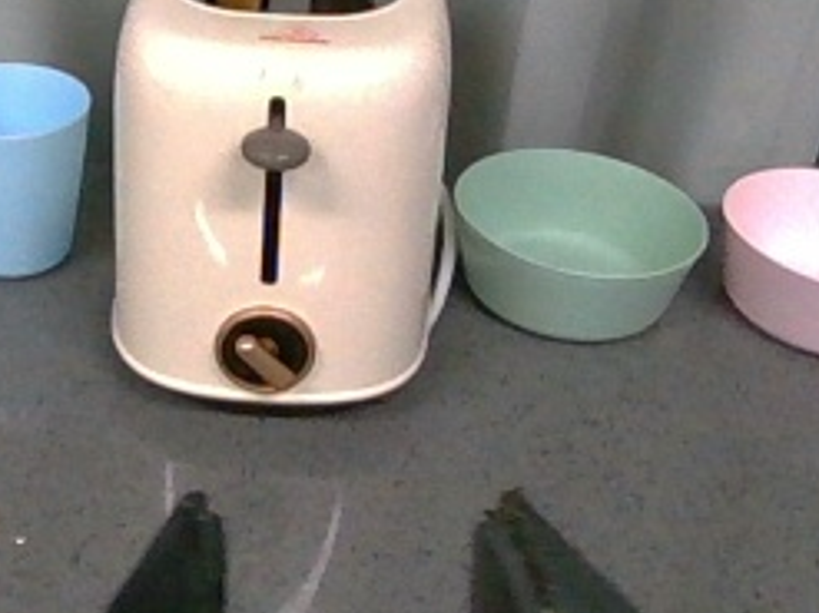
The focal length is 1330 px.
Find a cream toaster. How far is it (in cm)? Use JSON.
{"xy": [280, 127], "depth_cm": 46.9}
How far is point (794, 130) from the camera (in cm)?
70.8
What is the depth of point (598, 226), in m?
0.685
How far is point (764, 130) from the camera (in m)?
0.707
